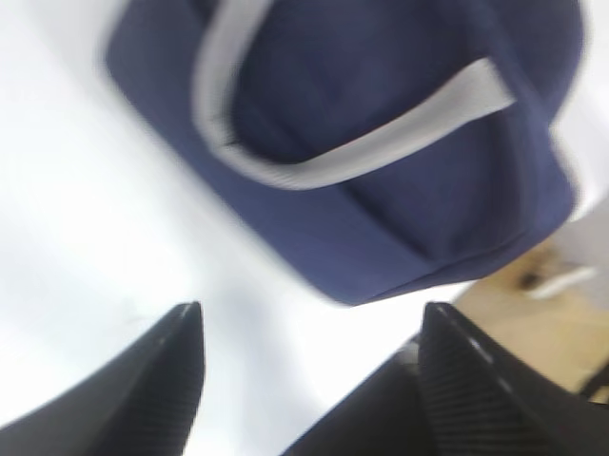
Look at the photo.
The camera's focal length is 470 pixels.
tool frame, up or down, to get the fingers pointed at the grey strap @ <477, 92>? up
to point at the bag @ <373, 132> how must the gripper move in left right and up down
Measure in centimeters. right: 2.9cm, up: 2.9cm
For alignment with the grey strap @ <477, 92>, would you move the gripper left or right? right
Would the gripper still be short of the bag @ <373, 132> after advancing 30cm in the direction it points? no
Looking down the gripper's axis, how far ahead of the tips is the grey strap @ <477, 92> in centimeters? 9.8cm
